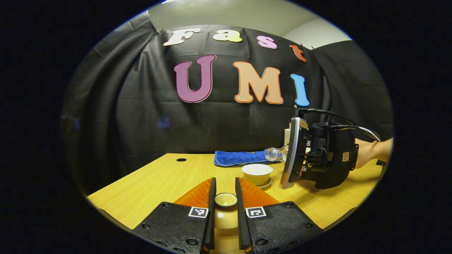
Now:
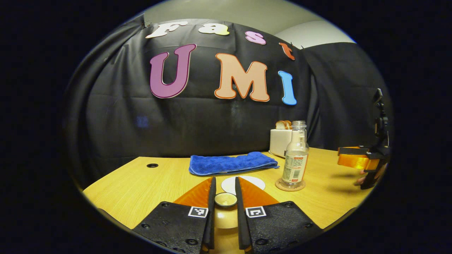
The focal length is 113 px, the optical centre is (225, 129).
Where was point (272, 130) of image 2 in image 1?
[285, 130]
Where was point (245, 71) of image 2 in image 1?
[260, 77]
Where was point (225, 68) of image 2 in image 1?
[242, 75]
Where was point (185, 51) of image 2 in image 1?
[206, 61]
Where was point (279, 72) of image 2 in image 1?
[291, 75]
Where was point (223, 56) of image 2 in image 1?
[239, 64]
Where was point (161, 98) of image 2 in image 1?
[189, 102]
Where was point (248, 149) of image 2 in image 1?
[265, 145]
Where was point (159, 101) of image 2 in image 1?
[186, 105]
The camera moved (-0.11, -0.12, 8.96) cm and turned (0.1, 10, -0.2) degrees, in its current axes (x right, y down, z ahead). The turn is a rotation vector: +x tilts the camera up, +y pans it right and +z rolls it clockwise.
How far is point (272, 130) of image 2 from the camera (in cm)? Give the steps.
Match in image 1: (285, 130)
Lens distortion: too large to triangulate
Depth by eye ≈ 60.3 cm
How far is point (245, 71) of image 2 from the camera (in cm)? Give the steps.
Match in image 1: (260, 77)
Lens distortion: too large to triangulate
Depth by eye ≈ 54.2 cm
